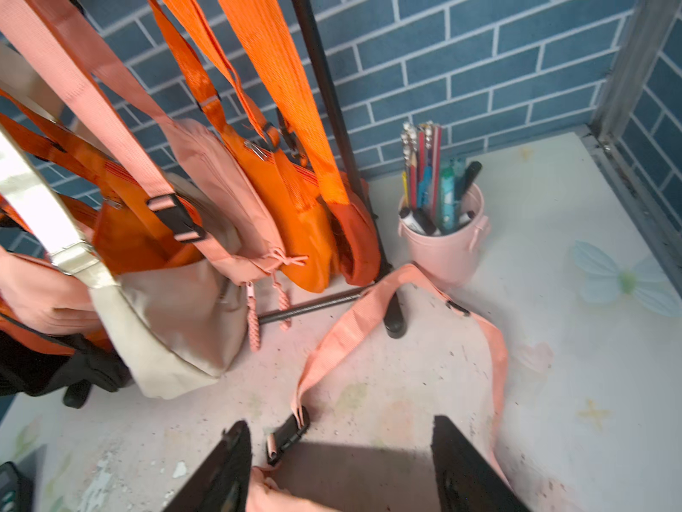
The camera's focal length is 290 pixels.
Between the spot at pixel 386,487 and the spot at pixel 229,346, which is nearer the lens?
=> spot at pixel 386,487
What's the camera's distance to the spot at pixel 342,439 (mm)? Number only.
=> 349
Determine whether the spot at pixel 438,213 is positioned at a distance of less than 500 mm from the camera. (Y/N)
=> Y
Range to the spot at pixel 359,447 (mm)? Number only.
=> 339
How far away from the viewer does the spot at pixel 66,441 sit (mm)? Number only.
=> 471
